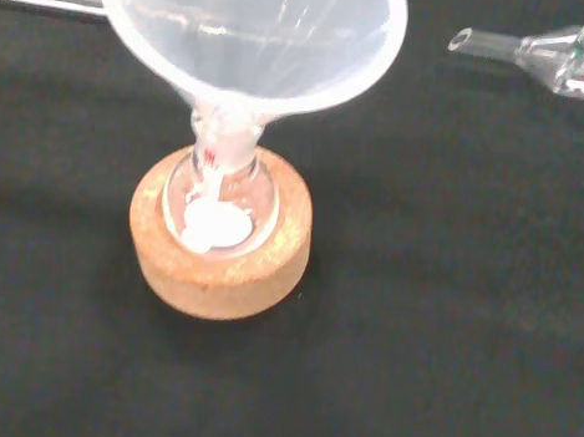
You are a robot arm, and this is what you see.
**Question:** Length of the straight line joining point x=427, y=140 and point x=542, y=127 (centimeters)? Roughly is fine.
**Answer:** 6cm

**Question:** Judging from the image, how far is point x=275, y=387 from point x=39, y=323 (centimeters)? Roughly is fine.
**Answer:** 11cm

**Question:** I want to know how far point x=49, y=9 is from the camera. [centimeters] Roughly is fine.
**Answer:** 44cm

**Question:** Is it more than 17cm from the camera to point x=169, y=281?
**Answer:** Yes

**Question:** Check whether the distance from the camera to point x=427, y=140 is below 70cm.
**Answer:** Yes

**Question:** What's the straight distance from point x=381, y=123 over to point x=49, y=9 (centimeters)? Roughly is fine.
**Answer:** 21cm

